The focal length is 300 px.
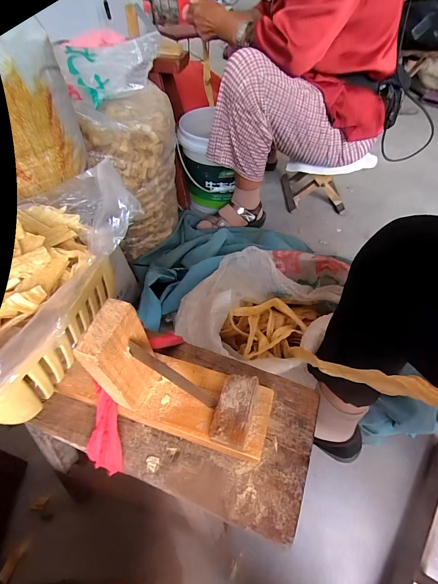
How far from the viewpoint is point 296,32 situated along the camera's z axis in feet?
1.98

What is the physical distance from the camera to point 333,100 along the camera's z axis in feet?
2.44

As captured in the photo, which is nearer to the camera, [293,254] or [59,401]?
[59,401]

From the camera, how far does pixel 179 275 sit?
733mm

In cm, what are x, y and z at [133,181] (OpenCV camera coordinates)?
(-19.4, -25.0, 67.4)

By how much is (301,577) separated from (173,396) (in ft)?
1.47

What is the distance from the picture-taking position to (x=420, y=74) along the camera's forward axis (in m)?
1.59

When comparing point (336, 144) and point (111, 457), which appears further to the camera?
point (336, 144)

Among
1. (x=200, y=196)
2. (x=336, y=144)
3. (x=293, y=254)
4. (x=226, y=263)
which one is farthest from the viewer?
(x=200, y=196)

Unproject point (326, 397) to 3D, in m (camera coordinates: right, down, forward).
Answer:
(0.172, 0.169, 0.478)

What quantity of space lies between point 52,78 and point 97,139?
0.21 meters

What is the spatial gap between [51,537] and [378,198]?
1.38m

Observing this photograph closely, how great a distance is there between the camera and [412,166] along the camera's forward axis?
124.0cm

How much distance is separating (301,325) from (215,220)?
483 millimetres

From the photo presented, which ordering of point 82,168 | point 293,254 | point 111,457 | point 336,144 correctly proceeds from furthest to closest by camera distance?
point 336,144
point 293,254
point 82,168
point 111,457

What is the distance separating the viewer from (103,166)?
274 mm

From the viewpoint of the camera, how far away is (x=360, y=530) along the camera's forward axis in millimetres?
493

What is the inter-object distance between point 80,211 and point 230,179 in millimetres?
705

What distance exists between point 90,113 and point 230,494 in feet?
2.16

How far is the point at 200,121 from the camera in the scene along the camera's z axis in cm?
96.8

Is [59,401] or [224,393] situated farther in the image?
[59,401]

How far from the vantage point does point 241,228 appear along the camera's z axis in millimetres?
922

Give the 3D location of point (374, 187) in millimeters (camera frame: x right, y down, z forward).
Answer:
(617, -414, 1181)
